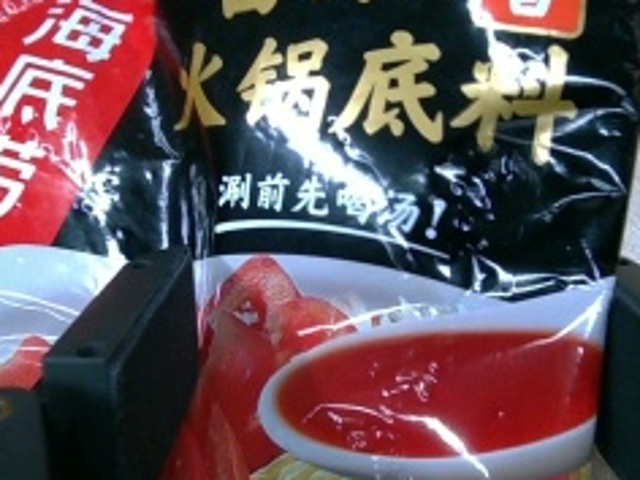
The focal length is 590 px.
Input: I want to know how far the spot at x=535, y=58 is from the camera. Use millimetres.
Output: 78 millimetres.
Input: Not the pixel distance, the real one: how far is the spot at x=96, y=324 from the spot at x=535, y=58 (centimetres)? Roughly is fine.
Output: 7 centimetres.
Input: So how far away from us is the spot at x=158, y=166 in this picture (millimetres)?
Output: 96 millimetres.
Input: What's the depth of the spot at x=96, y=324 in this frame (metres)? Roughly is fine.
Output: 0.07 metres.
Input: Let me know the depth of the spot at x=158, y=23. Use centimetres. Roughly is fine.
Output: 11 centimetres.
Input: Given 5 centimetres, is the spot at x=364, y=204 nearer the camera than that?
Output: No.
